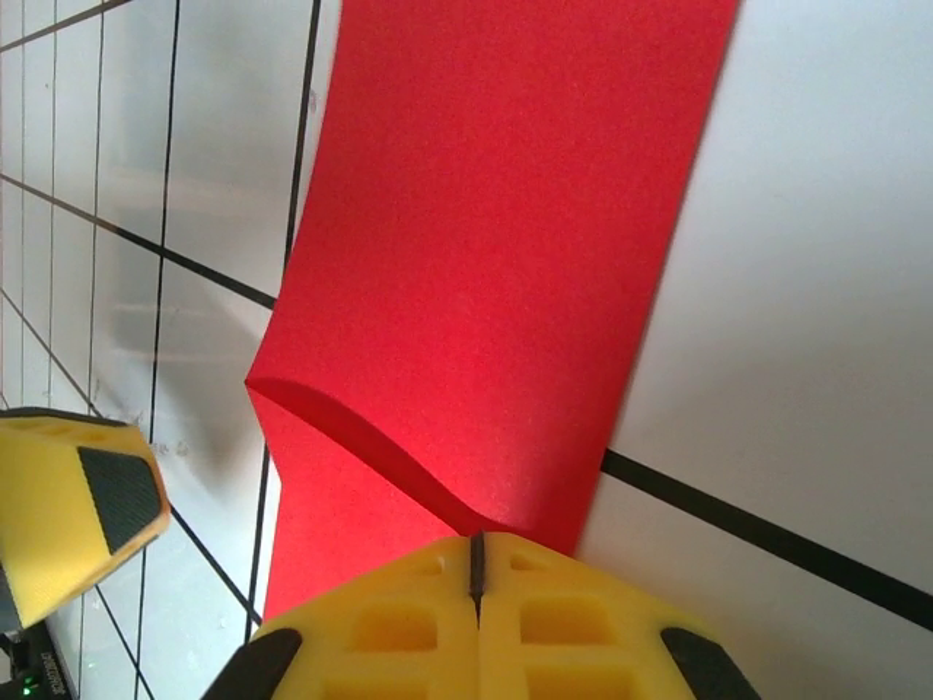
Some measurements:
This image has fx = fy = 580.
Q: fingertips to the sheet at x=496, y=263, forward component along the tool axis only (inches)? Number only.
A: 1.4
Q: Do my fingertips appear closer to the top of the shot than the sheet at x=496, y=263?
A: no
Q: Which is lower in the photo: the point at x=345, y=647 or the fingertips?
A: the point at x=345, y=647
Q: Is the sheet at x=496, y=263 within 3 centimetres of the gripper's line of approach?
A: no
